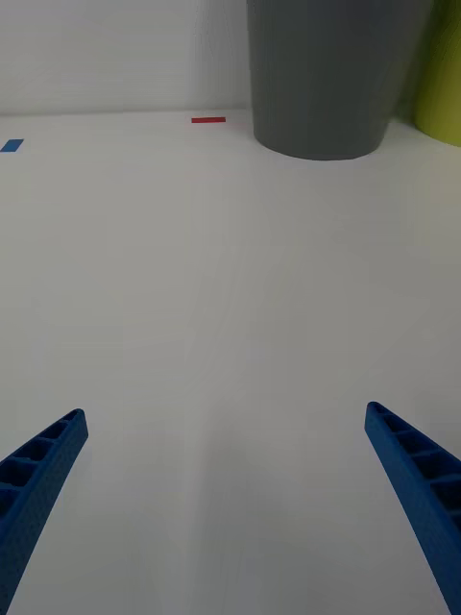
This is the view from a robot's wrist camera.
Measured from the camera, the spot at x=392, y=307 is 10 inches away.
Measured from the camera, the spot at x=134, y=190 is 15 inches away.
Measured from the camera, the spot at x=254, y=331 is 10 inches away.
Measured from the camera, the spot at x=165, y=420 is 8 inches away.
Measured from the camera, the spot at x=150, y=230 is 13 inches away.
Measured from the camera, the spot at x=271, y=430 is 8 inches away.
